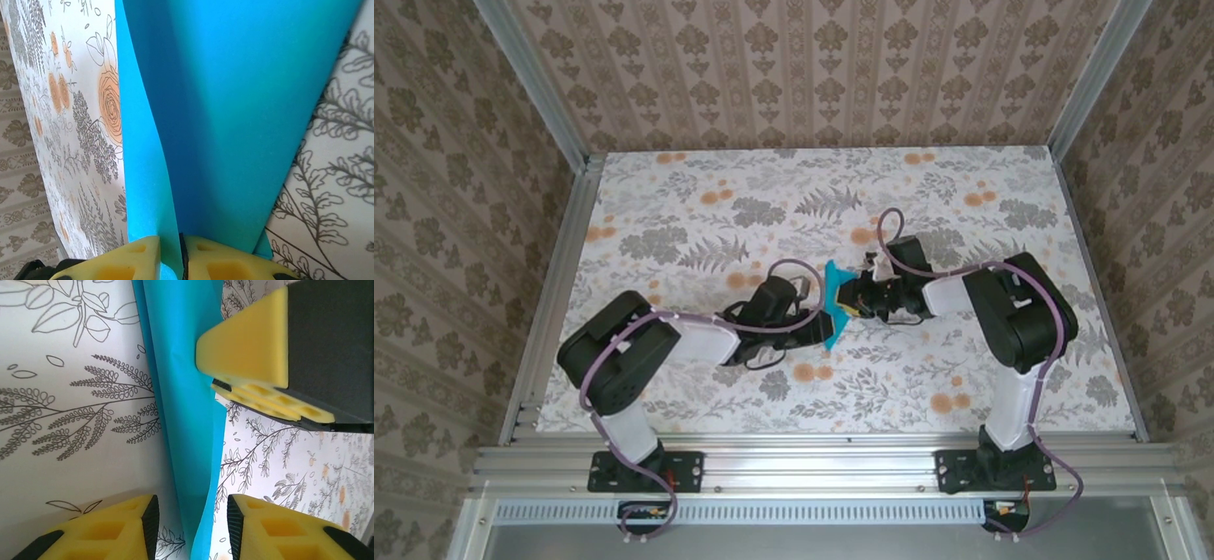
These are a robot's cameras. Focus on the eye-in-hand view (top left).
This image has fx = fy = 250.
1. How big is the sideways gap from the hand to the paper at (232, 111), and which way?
Right by 1.4 cm
